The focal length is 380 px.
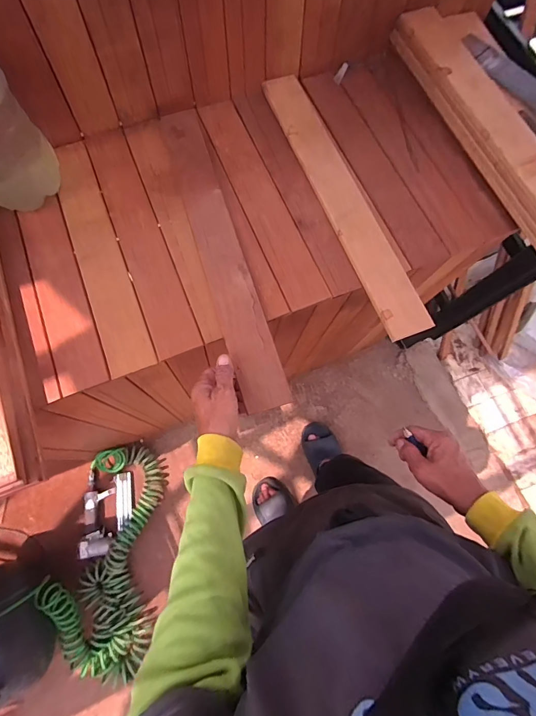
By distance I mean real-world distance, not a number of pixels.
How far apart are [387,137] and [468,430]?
106.8 centimetres

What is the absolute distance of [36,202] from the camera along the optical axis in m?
0.558

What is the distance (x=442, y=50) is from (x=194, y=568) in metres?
0.825

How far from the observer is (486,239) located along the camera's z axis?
61.6 centimetres

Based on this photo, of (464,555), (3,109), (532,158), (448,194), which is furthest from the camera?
(448,194)

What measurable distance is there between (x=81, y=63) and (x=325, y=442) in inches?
45.55

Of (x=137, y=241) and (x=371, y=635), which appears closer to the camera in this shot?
(x=371, y=635)

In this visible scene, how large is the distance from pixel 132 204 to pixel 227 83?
0.276 meters

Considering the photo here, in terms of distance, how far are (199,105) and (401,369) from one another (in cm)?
108.9

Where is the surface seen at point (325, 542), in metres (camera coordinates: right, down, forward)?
(0.056, 0.184, 0.400)

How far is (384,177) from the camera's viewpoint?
62.6 centimetres

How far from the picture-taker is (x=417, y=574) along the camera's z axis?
33.4 cm

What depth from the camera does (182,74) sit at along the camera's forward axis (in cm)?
58.6

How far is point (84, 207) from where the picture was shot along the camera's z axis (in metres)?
0.576

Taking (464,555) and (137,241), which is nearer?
(464,555)

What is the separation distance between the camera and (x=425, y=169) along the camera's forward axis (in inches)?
25.10

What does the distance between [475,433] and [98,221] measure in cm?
133.9

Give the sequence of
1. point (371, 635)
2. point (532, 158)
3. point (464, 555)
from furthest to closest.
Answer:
1. point (532, 158)
2. point (464, 555)
3. point (371, 635)

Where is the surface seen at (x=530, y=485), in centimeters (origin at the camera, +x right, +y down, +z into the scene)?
(86.7, 41.9, 135.2)

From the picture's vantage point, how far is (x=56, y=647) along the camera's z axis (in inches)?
42.97

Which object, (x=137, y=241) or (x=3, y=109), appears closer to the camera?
(x=3, y=109)

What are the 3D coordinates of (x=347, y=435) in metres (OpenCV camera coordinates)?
(0.268, 0.261, 1.352)

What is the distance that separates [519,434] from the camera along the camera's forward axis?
1396 millimetres
